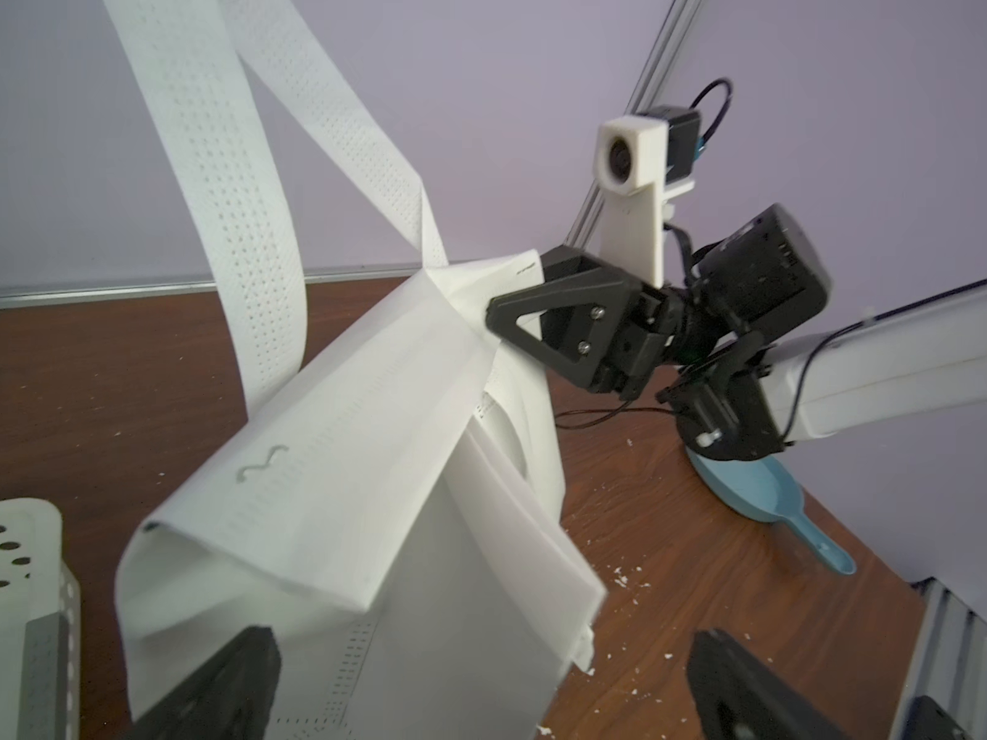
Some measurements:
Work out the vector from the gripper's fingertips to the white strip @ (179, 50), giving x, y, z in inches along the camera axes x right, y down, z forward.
(-2.7, -4.9, 0.0)
